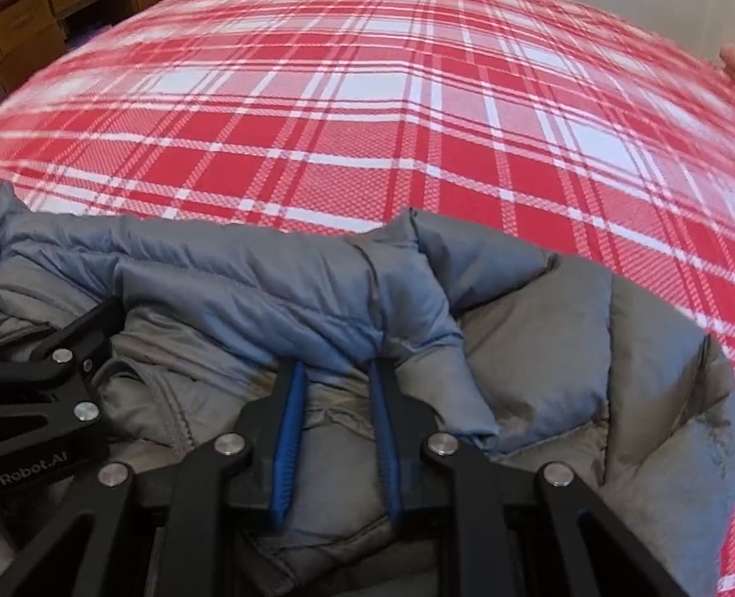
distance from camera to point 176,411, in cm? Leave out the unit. 9.1
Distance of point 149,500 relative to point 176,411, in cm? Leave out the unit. 3.4
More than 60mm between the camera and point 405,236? Yes.
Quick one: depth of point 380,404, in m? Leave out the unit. 0.093
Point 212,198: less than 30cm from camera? Yes.
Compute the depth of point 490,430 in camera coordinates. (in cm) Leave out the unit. 8.8
